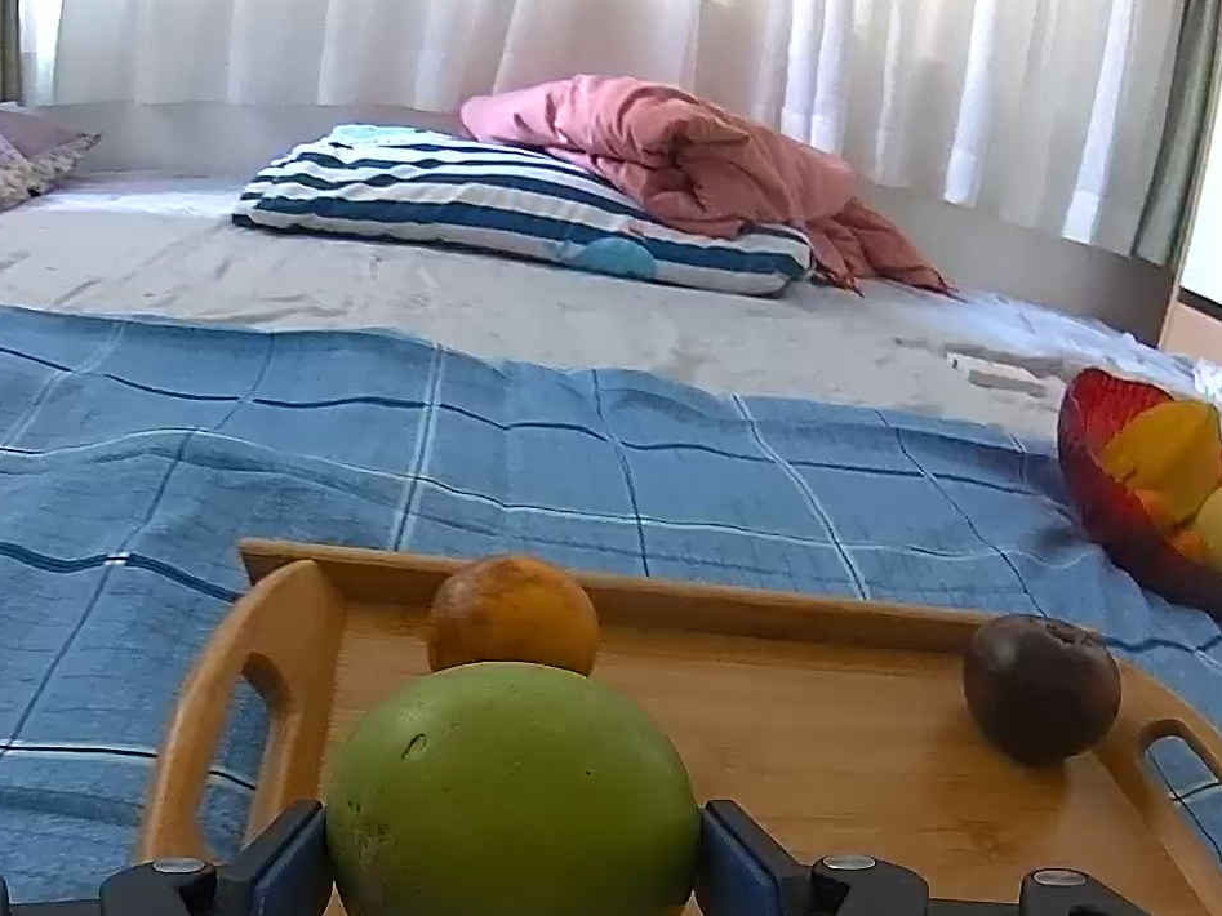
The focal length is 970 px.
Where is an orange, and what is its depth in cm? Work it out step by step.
Pixel: (512, 607)
Edges: (430, 611), (597, 615)
Apparent size = √((597 − 430)² + (615 − 611)²) = 167 px
Physical size ≈ 5.1 cm
Distance = focal length × physical size / apparent size = 970 × 5.1 / 167 = 29.6 cm
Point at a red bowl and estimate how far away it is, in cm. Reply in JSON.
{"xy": [1101, 403], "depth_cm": 57.8}
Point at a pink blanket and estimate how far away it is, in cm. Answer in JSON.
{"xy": [706, 170], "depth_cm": 106.5}
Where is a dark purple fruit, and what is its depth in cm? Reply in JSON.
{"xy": [1036, 683], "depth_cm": 30.8}
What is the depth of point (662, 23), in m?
1.43
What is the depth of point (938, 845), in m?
0.28
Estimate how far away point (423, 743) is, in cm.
13.0
